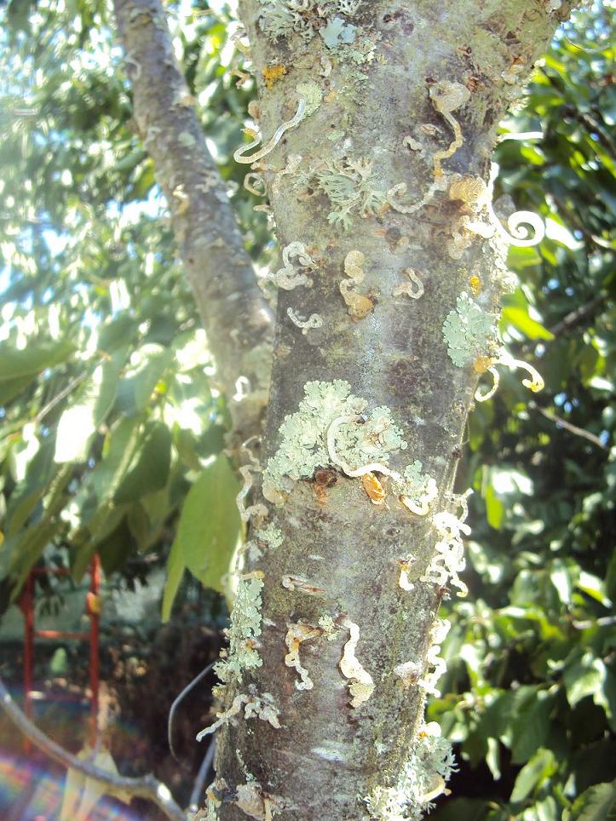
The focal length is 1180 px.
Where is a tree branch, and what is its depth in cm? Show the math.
Position in the image: (568, 426)
Opposite edges: (528, 403), (606, 447)
Span in pixels = √((606 − 528)² + (447 − 403)²) = 90 px
True span ≈ 8.8 cm
Distance from the camera = focal length × true span ÷ span in pixels = 1180 × 8.8 ÷ 90 = 115.4 cm
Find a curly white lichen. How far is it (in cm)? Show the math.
Position in the image: (344, 447)
Opposite edges: (281, 427), (434, 481)
Span in pixels = √((434 − 281)² + (481 − 427)²) = 162 px
True span ≈ 7.4 cm
Distance from the camera = focal length × true span ÷ span in pixels = 1180 × 7.4 ÷ 162 = 53.9 cm
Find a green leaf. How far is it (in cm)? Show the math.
Position in the image: (210, 523)
Opposite edges: (204, 584), (218, 456)
Span in pixels = √((218 − 204)² + (584 − 456)²) = 129 px
True span ≈ 8.0 cm
Distance from the camera = focal length × true span ÷ span in pixels = 1180 × 8.0 ÷ 129 = 73.2 cm
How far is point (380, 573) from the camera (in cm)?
53.4
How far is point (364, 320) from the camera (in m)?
0.539
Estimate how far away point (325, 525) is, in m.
0.536
